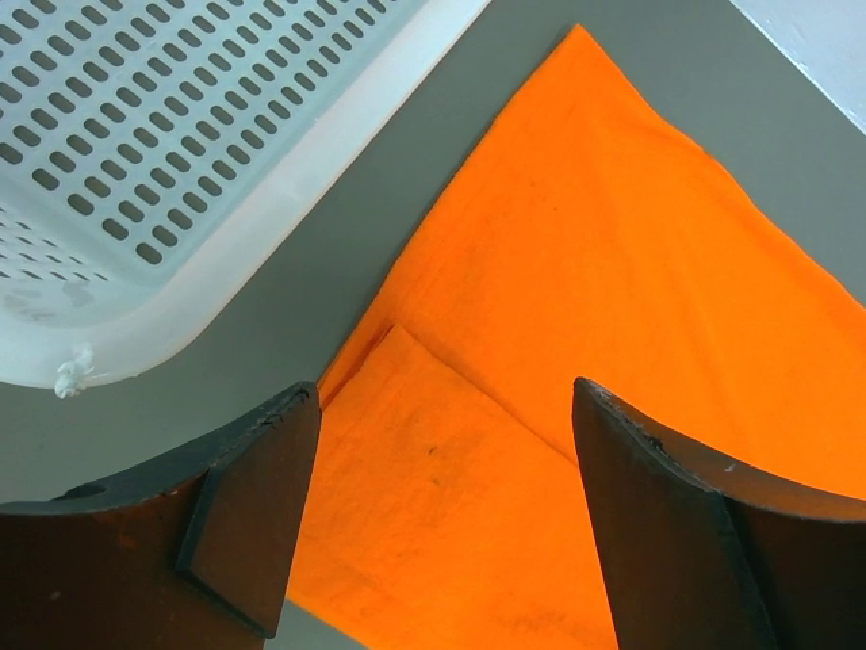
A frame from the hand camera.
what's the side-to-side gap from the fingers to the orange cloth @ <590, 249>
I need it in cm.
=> Right 8.0 cm.
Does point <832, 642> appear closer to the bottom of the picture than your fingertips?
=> Yes.
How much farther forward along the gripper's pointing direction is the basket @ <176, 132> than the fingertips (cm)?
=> About 12.9 cm.
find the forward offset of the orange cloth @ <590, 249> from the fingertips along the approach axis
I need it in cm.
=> About 13.7 cm.
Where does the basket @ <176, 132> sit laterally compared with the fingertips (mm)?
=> Left 117 mm.
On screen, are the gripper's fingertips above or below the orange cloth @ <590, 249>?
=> Below.
